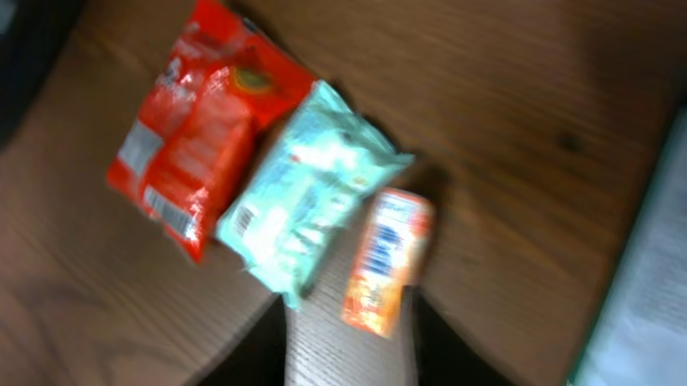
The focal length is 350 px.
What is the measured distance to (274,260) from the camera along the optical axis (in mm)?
223

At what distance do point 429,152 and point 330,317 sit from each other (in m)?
0.13

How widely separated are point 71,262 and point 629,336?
0.40 meters

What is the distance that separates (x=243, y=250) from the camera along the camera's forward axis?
0.784ft

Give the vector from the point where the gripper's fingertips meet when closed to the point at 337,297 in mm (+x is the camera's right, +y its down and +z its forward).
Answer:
(-2, 37, 141)

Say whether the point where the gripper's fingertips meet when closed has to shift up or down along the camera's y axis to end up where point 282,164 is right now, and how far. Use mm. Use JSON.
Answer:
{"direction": "up", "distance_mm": 52}

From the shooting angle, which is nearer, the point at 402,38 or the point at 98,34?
the point at 402,38

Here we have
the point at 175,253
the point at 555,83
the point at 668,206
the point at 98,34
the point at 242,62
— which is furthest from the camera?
the point at 98,34

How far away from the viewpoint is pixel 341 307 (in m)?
0.23

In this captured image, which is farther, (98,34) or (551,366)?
(98,34)

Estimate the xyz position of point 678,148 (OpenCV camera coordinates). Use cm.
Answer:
(18.7, -2.4, 19.1)

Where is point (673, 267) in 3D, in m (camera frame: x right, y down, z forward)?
(0.178, 0.041, 0.184)

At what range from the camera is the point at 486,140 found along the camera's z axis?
0.22 metres

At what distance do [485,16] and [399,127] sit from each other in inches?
3.62

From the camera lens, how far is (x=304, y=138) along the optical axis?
22.5 cm

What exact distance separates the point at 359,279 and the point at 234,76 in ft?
0.51

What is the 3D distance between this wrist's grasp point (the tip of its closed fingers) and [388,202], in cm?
9.4

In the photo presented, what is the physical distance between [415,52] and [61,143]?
314mm

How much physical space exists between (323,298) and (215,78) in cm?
16.6

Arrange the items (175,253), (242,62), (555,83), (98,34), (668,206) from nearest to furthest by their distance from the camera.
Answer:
1. (668,206)
2. (555,83)
3. (242,62)
4. (175,253)
5. (98,34)

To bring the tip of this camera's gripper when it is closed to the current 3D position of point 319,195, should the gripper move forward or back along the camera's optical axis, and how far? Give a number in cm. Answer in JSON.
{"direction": "forward", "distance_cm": 12.3}

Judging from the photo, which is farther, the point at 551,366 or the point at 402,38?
the point at 402,38

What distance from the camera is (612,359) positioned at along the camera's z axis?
0.19 metres

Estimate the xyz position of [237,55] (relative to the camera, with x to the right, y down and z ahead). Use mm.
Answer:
(-73, -97, 246)

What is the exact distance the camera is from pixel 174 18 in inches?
11.48

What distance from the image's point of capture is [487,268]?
214 mm

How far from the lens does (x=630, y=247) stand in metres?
0.19
